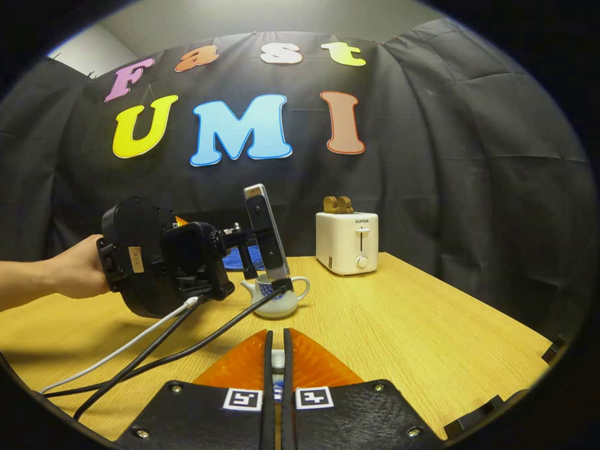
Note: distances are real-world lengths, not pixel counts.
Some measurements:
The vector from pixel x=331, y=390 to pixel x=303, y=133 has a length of 787 millimetres.
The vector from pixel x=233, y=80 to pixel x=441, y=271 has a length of 1131 millimetres.
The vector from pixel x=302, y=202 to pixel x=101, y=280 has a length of 637 millimetres.
